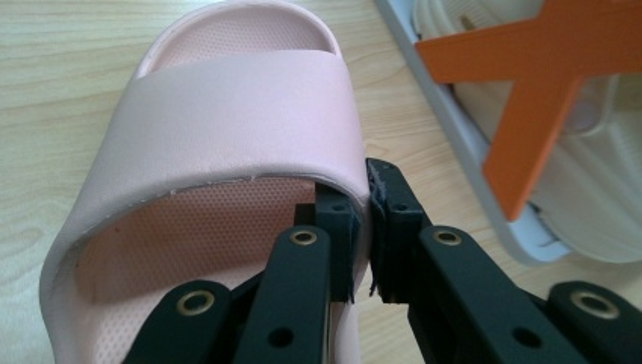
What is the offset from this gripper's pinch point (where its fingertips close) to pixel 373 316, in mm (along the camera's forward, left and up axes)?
(50, -16, -60)

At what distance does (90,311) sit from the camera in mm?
102

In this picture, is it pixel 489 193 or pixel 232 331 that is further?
pixel 489 193

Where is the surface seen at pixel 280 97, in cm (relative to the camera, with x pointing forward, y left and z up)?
(9.2, 1.1, 2.3)

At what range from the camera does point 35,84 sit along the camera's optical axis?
15.7 centimetres

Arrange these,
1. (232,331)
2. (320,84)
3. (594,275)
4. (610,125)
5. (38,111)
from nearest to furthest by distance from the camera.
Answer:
1. (232,331)
2. (320,84)
3. (38,111)
4. (610,125)
5. (594,275)

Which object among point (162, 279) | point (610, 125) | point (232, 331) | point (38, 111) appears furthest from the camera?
point (610, 125)

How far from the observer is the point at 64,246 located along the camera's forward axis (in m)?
0.081

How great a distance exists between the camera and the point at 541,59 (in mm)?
171

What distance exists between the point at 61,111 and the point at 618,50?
0.841ft

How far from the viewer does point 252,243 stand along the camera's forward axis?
0.144 meters

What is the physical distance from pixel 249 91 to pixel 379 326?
0.423 ft

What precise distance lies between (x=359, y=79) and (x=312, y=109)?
0.147m

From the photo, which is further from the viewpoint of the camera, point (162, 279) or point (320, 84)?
point (162, 279)

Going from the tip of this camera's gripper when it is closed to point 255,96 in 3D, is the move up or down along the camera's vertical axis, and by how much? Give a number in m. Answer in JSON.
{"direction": "up", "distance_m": 0.030}

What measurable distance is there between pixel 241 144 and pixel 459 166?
0.188 m

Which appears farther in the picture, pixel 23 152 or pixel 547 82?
pixel 547 82

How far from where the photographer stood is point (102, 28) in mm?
180

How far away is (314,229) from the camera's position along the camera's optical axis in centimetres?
7.7

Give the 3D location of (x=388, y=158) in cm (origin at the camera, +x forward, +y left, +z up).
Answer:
(20.8, -4.4, 1.4)

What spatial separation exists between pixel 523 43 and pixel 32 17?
0.261m

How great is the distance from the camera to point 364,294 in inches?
6.52

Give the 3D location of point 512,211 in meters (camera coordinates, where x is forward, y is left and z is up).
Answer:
(0.201, -0.119, -0.019)

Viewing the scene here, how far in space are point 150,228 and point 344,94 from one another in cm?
9.0

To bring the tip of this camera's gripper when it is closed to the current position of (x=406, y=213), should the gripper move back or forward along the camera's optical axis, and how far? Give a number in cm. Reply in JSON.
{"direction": "back", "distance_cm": 3.3}

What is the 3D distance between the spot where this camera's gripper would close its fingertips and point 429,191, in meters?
0.113

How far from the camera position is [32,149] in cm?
14.5
